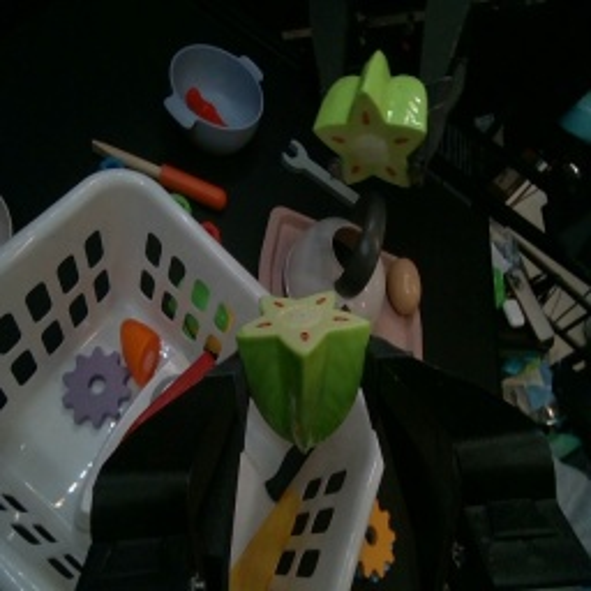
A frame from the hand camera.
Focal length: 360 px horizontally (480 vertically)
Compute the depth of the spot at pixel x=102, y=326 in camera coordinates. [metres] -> approximately 0.337 metres
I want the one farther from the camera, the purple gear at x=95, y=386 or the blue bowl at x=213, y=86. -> the blue bowl
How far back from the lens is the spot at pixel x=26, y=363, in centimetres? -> approximately 30.0 centimetres
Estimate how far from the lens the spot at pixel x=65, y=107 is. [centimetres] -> approximately 41.9 centimetres
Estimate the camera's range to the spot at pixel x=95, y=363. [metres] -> approximately 0.317 metres
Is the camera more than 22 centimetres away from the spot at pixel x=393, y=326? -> yes
